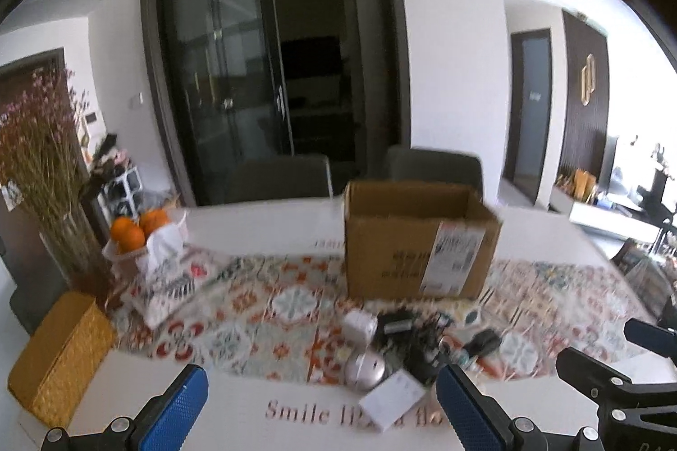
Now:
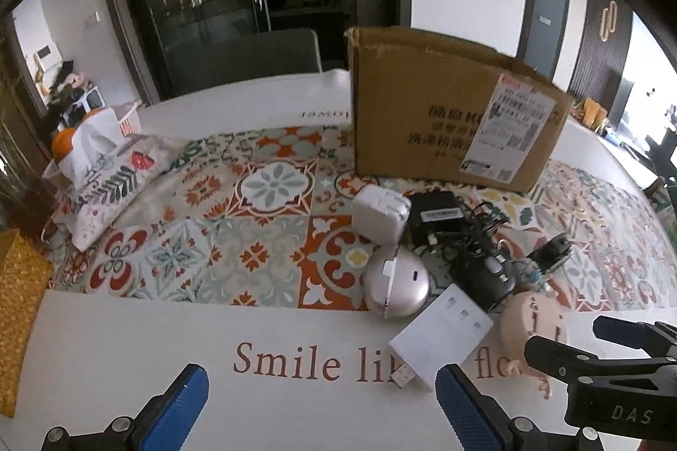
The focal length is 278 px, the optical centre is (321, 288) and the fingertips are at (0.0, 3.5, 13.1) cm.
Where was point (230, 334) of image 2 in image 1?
[264, 395]
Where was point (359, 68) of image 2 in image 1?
[347, 230]
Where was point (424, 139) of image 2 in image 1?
[391, 274]
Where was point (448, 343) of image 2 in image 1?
[396, 403]
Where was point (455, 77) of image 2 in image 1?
[408, 232]
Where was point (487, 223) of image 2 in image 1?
[435, 327]
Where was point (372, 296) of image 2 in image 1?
[349, 376]
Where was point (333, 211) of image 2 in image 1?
[331, 323]
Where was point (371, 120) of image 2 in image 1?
[357, 264]
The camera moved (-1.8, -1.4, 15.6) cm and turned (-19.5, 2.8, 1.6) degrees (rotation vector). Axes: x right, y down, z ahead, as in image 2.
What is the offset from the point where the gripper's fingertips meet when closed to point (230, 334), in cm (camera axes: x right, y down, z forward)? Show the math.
Same point in image 1: (264, 395)
Lens distortion: too large to triangulate
Depth by eye ≈ 21.4 cm
Right of the camera ≈ -7.4 cm
Down from the camera ≈ 3.8 cm
From the fingertips = (right, down, depth) - fingertips = (-7.4, 3.8, 21.4) - (0.0, 3.5, 13.1) = (-7.4, 0.3, 8.3) cm
If I closed now, would that point be between the fingertips? no
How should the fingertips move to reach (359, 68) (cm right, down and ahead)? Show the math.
Same point in image 1: (347, 230)
Lens distortion: too large to triangulate
Depth by eye ≈ 17.7 cm
Right of the camera ≈ 3.2 cm
Down from the camera ≈ -18.5 cm
From the fingertips = (right, down, depth) - fingertips = (3.2, -18.5, 17.7) - (0.0, 3.5, 13.1) = (3.2, -22.0, 4.6) cm
If I closed now, would that point be between the fingertips? no
